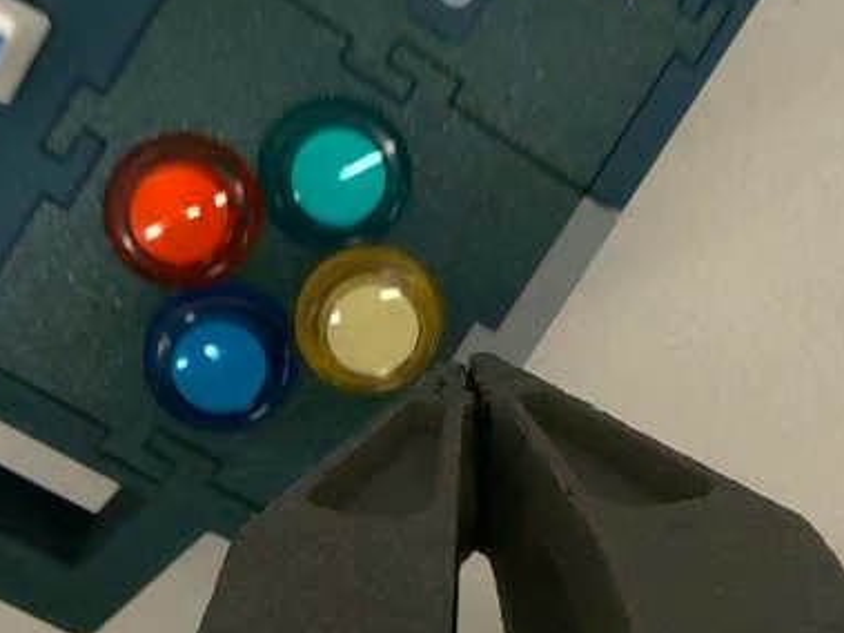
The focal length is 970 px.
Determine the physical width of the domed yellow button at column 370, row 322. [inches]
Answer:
1.3 inches
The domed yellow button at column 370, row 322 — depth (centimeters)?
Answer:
20.9 centimeters
